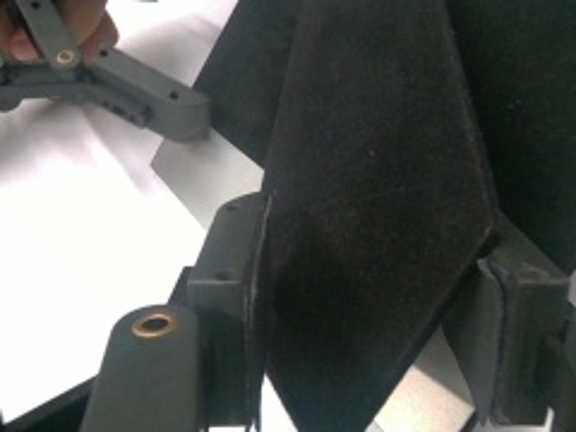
the point at x=49, y=162 distance from viewpoint (cm): 25.8
the point at x=291, y=97 vs the point at x=178, y=140 farther: point at x=178, y=140
the point at x=500, y=157 depth estimate (cm): 9.2
the point at x=169, y=368 distance to camera (cm): 6.1
